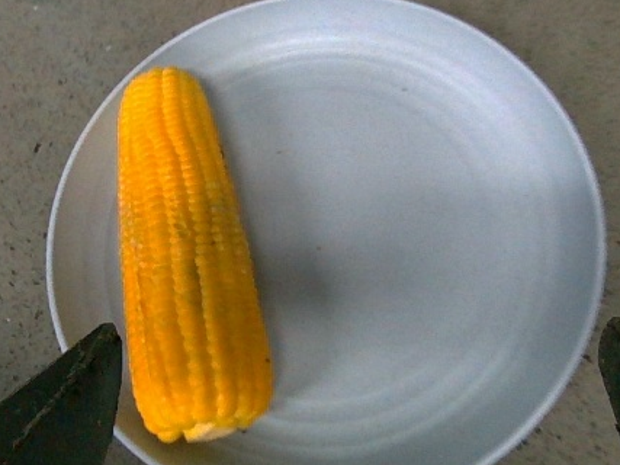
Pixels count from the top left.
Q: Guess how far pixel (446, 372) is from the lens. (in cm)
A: 22.6
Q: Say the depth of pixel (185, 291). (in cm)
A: 20.5
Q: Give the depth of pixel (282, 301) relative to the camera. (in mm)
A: 243
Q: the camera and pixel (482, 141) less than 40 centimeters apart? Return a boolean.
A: True
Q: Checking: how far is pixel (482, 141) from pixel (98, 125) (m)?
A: 0.172
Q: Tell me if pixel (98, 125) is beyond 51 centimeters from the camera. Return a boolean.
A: False
